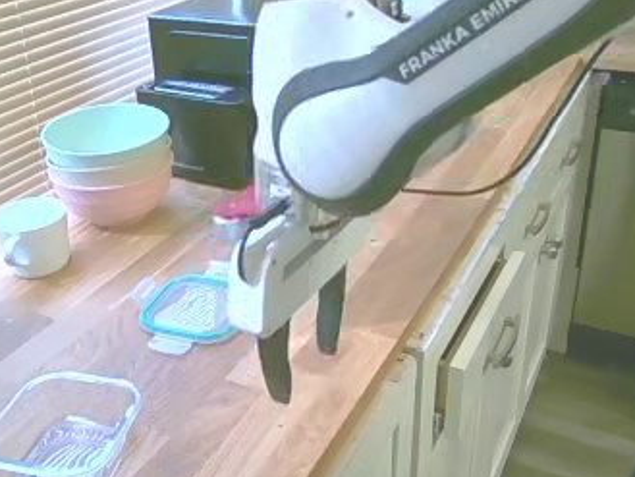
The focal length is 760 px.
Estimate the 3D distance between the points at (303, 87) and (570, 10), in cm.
15.6
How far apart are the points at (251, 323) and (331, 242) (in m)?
0.12
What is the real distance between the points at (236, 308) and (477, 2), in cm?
29.7
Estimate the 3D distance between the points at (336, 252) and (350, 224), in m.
0.03
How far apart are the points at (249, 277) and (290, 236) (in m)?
0.05
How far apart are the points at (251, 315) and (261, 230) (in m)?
0.07
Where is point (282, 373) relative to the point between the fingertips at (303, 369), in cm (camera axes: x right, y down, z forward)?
-2.3, -0.9, -5.7
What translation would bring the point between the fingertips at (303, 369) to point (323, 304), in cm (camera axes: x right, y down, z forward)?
1.9, -6.0, 1.2
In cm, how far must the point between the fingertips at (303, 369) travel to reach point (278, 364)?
6.9
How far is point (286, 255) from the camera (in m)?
0.59
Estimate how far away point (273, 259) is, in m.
0.58
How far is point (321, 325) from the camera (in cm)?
73.3
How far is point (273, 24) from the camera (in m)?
0.56
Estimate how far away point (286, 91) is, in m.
0.48
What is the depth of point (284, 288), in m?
0.60
